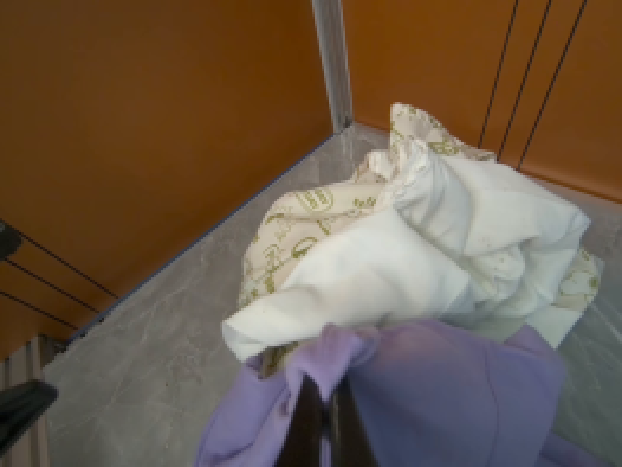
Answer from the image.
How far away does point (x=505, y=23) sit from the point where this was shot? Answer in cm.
The distance from the camera to point (x=505, y=23) is 34.5 cm.

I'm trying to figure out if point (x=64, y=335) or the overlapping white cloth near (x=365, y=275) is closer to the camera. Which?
Between point (x=64, y=335) and the overlapping white cloth near (x=365, y=275), the one more in the foreground is the overlapping white cloth near (x=365, y=275).

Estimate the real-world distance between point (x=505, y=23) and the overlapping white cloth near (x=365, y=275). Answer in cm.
Measured in 3D, the distance from point (x=505, y=23) to the overlapping white cloth near (x=365, y=275) is 41.9 cm.

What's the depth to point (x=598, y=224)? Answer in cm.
The camera is separated from point (x=598, y=224) by 33.4 cm.

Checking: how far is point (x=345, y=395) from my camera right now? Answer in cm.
From where the picture was taken, point (x=345, y=395) is about 7.6 cm away.

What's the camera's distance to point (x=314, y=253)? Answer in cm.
Point (x=314, y=253) is at a depth of 19.8 cm.

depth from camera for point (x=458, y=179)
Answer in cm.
Point (x=458, y=179) has a depth from the camera of 19.7 cm.

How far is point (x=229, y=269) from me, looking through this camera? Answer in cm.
Point (x=229, y=269) lies at roughly 44.3 cm from the camera.

